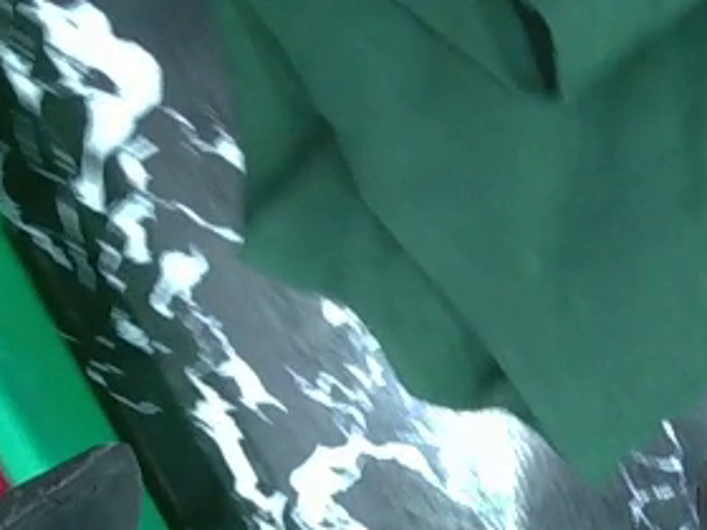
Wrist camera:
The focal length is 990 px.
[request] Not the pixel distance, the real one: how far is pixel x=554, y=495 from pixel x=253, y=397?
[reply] 0.100 m
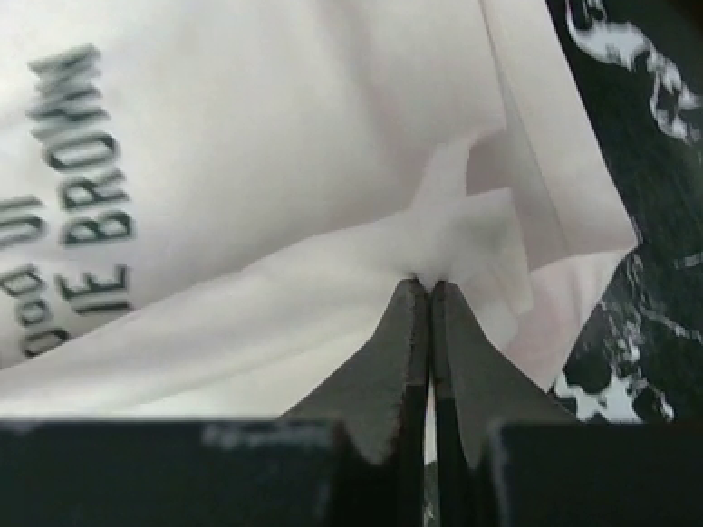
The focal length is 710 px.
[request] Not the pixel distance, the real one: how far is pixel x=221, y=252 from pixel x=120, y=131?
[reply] 0.067 m
